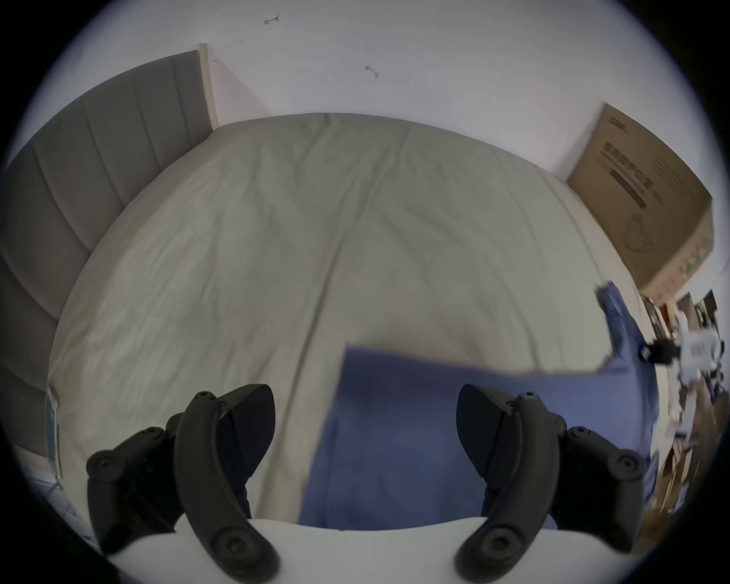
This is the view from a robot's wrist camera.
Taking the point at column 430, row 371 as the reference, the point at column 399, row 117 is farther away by 17.2 inches.
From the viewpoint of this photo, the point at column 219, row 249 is 8.0 inches away.
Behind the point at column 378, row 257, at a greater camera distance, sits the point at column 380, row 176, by 3.6 inches.
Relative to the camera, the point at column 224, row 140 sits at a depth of 16.1 inches.
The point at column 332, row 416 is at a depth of 5.2 inches.
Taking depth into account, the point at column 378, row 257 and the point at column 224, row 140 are 22.9 inches apart.
